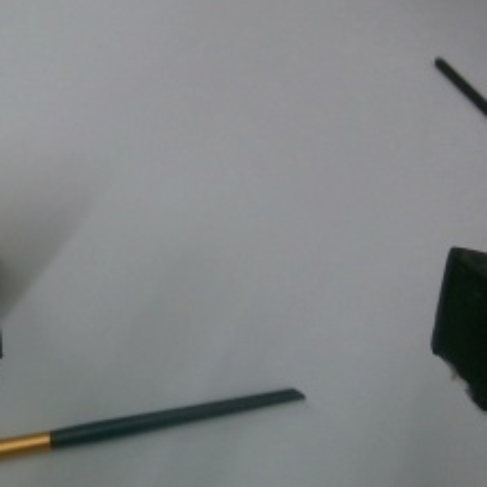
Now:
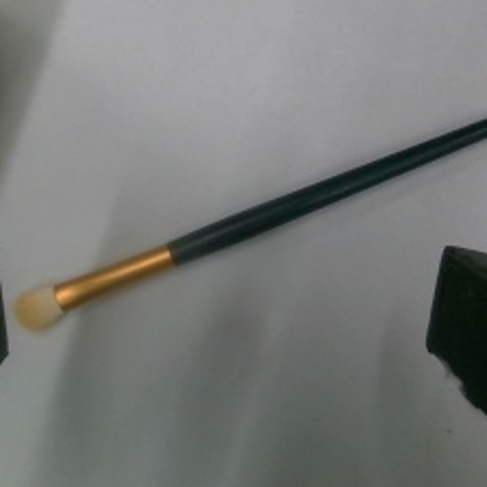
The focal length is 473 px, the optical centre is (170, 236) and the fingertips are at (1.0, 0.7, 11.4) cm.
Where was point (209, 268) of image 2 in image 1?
[79, 455]
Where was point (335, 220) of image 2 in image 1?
[175, 439]
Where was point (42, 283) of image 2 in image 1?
out of view
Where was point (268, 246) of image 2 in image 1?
[130, 446]
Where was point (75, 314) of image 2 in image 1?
out of view
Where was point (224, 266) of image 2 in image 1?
[90, 455]
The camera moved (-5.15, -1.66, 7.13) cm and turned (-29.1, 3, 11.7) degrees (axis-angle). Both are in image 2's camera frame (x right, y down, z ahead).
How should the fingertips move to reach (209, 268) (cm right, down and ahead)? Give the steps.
Match in image 1: (79, 455)
Lens distortion: small
Without the rotation = (79, 455) rotated by (29.1, -3, -11.7) degrees = (82, 218)
Disparity in x = 82 - 209 = -127 px
Pixels from centre = 82 - 170 = -88 px
Depth = (focal length * move right - pixels from centre * move ahead) / disparity = (473 * (-5.15) - (-88) * 7.13) / (-127) = (-2435.95 - (-627.44)) / (-127) = -1808.51 / (-127) = 14.2 cm
Right of the camera = (x - centre x) * depth / focal length = (209 - 170) * 14.2 / 473 = 1.2 cm
Down from the camera = (y - centre y) * depth / focal length = (268 - 236) * 14.2 / 473 = 1.0 cm
From the fingertips = (right, down, depth) - fingertips = (1.2, 1.0, 14.2) - (1.0, 0.7, 11.4) = (0.2, 0.3, 2.8) cm
If I closed now, would that point be between the fingertips? no
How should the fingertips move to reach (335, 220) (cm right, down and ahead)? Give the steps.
Match in image 1: (175, 439)
Lens distortion: small
Without the rotation = (175, 439) rotated by (29.1, -3, -11.7) degrees = (165, 187)
Disparity in x = 165 - 335 = -170 px
Pixels from centre = 165 - 170 = -5 px
Depth = (focal length * move right - pixels from centre * move ahead) / disparity = (473 * (-5.15) - (-5) * 7.13) / (-170) = (-2435.95 - (-35.65)) / (-170) = -2400.3 / (-170) = 14.1 cm
Right of the camera = (x - centre x) * depth / focal length = (335 - 170) * 14.1 / 473 = 4.9 cm
Down from the camera = (y - centre y) * depth / focal length = (220 - 236) * 14.1 / 473 = -0.5 cm
From the fingertips = (right, down, depth) - fingertips = (4.9, -0.5, 14.1) - (1.0, 0.7, 11.4) = (3.9, -1.2, 2.7) cm
If I closed now, would that point be between the fingertips? no
